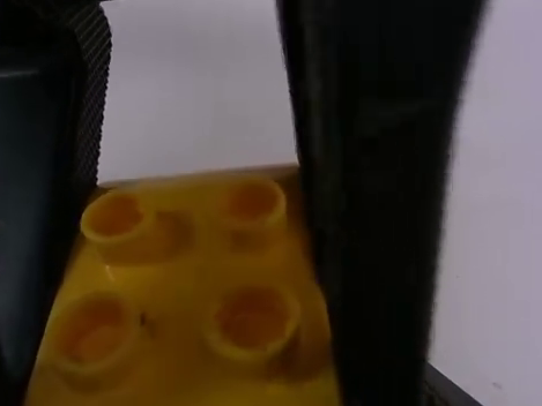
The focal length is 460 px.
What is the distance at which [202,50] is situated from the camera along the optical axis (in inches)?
8.49

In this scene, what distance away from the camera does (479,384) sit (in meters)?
0.107

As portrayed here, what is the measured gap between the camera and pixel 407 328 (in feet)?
0.143

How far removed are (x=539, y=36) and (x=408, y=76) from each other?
23.6 cm

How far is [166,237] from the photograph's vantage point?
0.211 ft

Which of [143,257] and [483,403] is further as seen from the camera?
[483,403]

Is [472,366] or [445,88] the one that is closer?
[445,88]

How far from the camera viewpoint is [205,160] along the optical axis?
0.160 metres

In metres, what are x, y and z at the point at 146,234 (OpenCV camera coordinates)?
(-0.017, 0.004, 0.063)

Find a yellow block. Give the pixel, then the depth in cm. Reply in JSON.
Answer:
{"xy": [182, 315], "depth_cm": 5.8}

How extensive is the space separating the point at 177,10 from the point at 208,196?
0.684 ft

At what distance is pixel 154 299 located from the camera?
6.0 centimetres

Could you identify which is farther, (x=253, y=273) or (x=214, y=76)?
(x=214, y=76)

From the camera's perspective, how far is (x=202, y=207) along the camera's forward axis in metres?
0.068

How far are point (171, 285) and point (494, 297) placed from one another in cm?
9.8

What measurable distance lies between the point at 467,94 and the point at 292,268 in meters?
0.161

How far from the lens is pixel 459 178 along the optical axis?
0.156 m

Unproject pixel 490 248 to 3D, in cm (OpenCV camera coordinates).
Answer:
(6.4, 1.3, 13.5)
